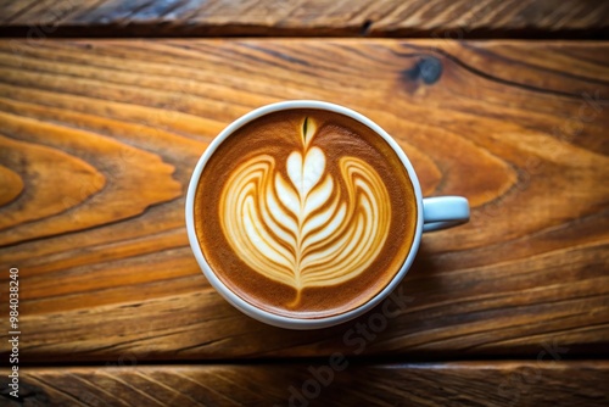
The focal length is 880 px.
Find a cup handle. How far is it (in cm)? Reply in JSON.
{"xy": [443, 212], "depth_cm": 37.6}
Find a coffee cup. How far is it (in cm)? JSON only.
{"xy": [309, 215], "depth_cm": 37.0}
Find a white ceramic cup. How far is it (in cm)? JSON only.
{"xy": [425, 219], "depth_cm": 37.5}
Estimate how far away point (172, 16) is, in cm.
42.1
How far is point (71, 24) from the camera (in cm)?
41.9
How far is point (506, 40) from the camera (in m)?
0.43
